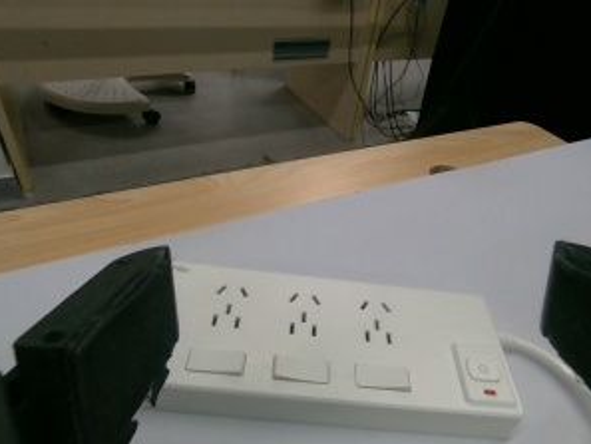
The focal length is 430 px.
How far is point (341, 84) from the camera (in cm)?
172.2
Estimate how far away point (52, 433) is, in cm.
6.2
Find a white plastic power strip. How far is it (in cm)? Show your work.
Pixel: (303, 349)
Endpoints: (338, 425), (354, 283)
Apparent size = sqrt((354 - 338)**2 + (425 - 283)**2) = 143 px
True size ~ 8.7 cm
Distance = focal length * true size / apparent size = 430 * 8.7 / 143 = 26.2 cm
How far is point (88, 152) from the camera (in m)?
1.492
